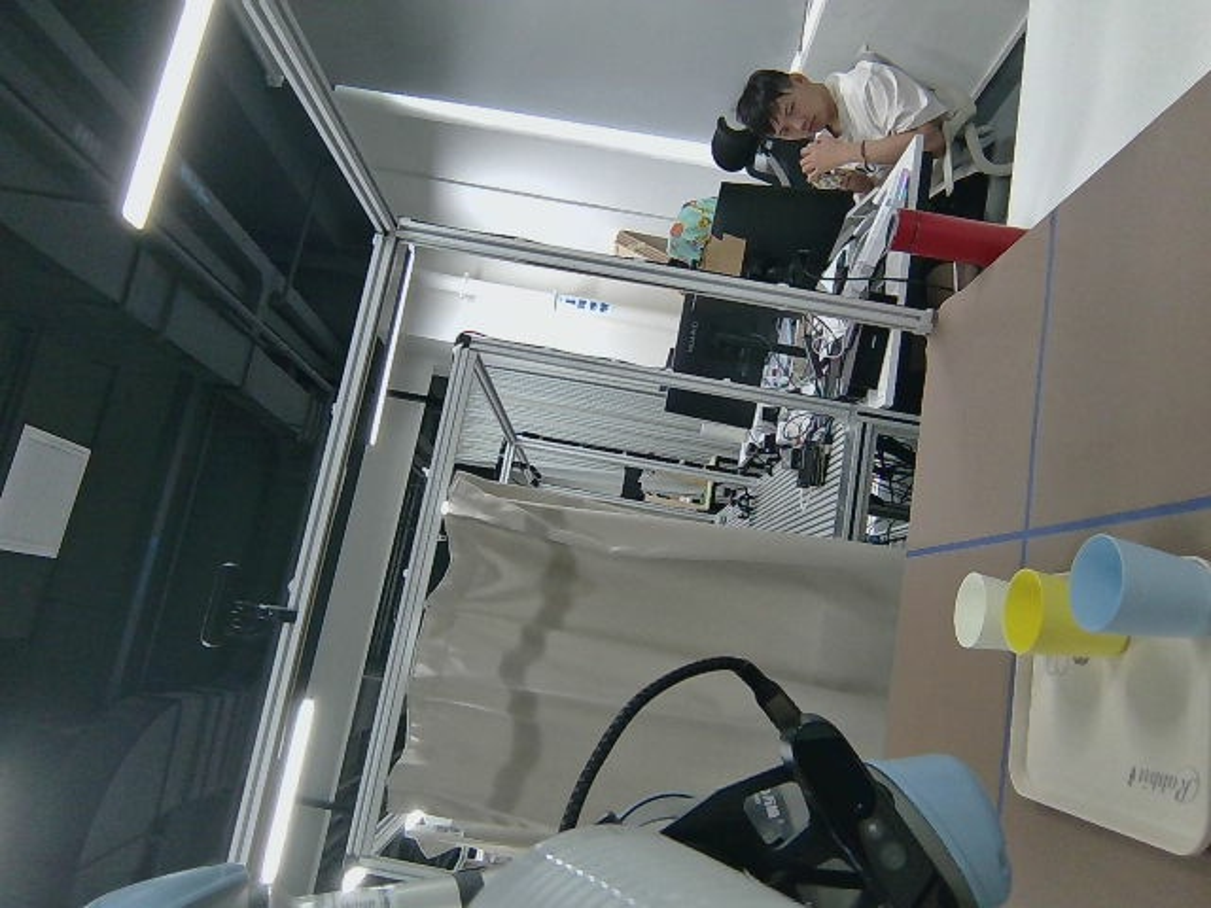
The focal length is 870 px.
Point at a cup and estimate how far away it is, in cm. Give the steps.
Pixel: (1132, 587)
Endpoints: (1138, 634), (1145, 547)
Size in the image = √((1145 - 1138)² + (634 - 547)²) = 87 px
Real size ≈ 6.5 cm
Distance = focal length · real size / size in the image = 870 · 6.5 / 87 = 65.0 cm
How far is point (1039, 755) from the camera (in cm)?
87.1
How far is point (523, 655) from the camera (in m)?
1.94
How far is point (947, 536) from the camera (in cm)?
122.5
